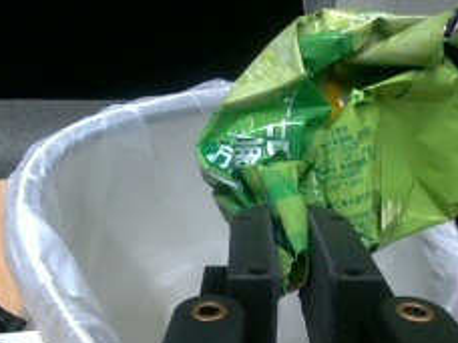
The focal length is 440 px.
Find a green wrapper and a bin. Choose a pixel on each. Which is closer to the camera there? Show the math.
Green wrapper: pixel (368, 129), depth ~ 12.0 cm
Bin: pixel (117, 227), depth ~ 29.8 cm
Compare the depths: 12.0 < 29.8
Closer to the camera: green wrapper
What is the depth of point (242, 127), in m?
0.131
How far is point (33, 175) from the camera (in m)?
0.193
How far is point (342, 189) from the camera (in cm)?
12.6
